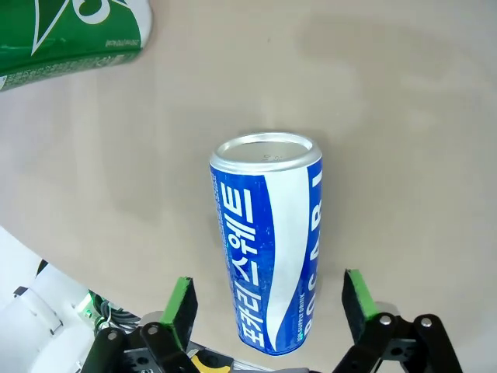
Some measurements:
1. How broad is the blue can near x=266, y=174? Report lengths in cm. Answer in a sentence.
For the blue can near x=266, y=174, the width is 4.7cm.
